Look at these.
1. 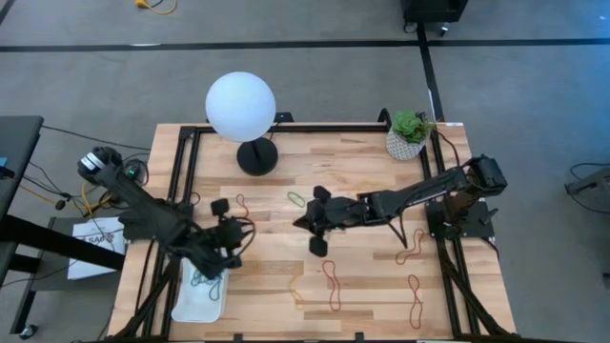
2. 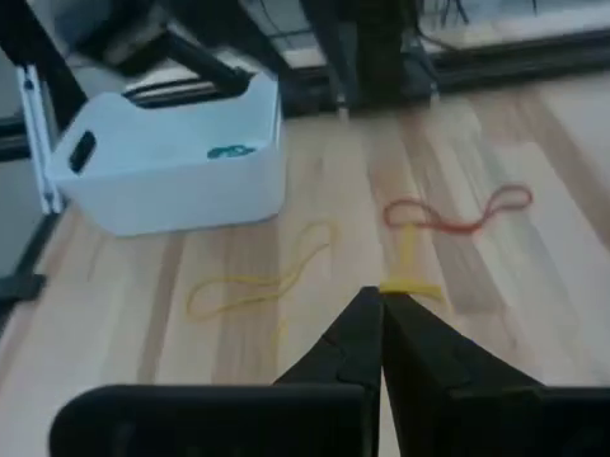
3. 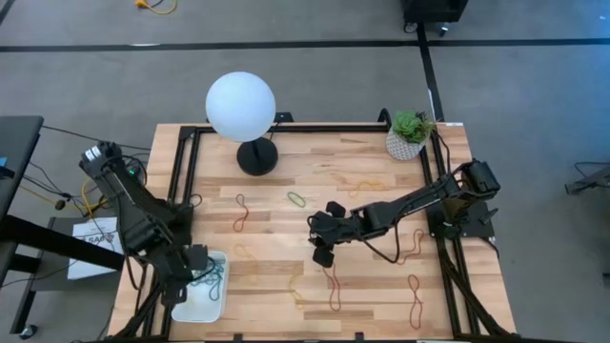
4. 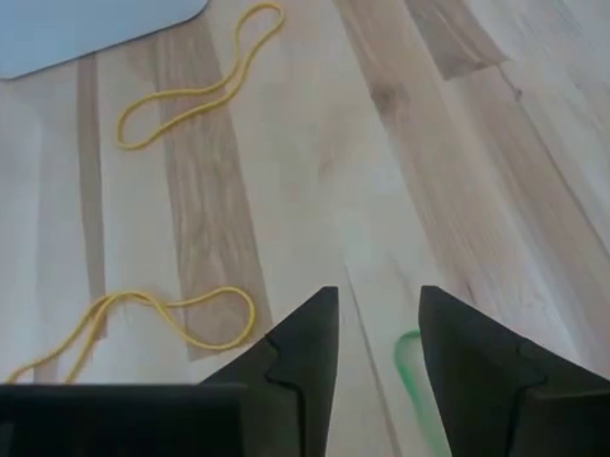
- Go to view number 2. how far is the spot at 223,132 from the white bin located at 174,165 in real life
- ~14.6 cm
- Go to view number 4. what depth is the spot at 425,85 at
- ~24.2 cm
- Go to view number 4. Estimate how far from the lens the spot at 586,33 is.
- ~22.9 cm
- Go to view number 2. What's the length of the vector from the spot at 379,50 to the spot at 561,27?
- ~30.2 cm
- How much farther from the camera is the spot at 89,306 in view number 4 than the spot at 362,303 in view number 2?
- 14.8 cm
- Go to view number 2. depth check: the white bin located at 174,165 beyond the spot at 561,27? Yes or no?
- no
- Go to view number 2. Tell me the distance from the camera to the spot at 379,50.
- ~44.2 cm
